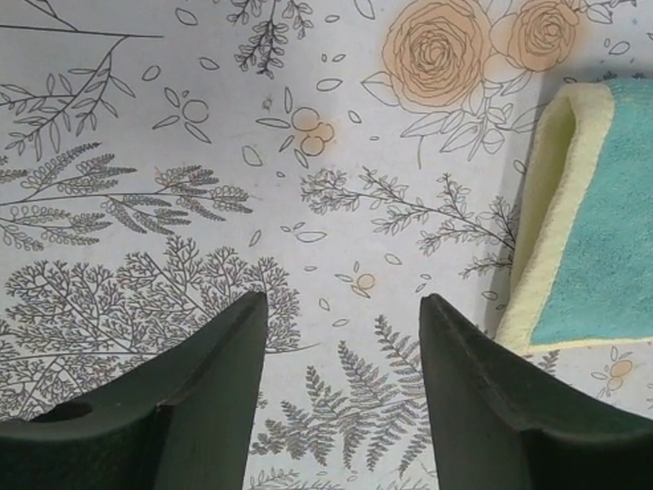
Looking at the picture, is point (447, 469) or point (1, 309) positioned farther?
point (1, 309)

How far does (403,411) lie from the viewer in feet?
0.890

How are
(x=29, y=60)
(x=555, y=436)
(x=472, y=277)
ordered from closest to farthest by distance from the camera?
(x=555, y=436)
(x=29, y=60)
(x=472, y=277)

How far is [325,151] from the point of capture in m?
0.203

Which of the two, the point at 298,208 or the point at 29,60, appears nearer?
the point at 29,60

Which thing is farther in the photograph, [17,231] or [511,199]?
[511,199]

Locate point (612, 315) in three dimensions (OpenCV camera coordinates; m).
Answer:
(0.132, 0.033, 0.256)

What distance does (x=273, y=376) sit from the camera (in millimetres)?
246

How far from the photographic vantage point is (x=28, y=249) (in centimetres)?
19.9

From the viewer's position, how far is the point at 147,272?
212 mm

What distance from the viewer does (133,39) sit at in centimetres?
17.4

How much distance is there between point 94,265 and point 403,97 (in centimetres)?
12.5

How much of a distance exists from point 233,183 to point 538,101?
0.387 ft

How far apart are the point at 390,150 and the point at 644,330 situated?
0.527ft

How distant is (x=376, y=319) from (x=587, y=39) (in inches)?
5.40

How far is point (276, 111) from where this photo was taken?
19.4 centimetres

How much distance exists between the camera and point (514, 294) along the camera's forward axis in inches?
9.22

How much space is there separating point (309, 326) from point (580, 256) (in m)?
0.117

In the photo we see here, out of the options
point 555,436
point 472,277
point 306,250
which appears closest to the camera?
point 555,436

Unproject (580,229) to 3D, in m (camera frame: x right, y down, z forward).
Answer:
(0.103, -0.006, 0.225)

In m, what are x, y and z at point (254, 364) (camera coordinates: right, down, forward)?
(-0.017, 0.028, 0.135)

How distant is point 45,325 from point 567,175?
20.0 cm

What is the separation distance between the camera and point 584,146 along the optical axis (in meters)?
0.200
